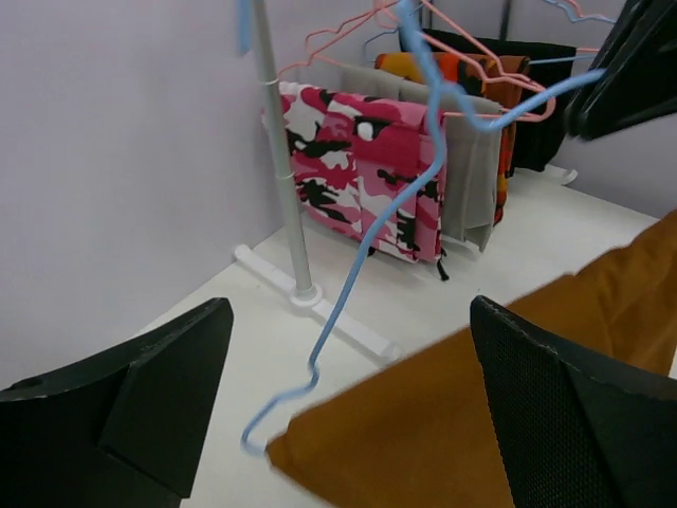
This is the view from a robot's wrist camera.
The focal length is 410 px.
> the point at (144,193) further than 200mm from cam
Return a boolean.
true
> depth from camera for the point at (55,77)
Roughly 457mm.
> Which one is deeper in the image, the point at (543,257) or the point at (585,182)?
The point at (585,182).
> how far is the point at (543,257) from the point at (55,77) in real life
Best guess: 739mm.
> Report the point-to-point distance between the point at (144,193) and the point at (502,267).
It's about 580mm.
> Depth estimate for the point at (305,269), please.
Maybe 630mm.
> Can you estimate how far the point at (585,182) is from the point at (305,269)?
My estimate is 610mm.
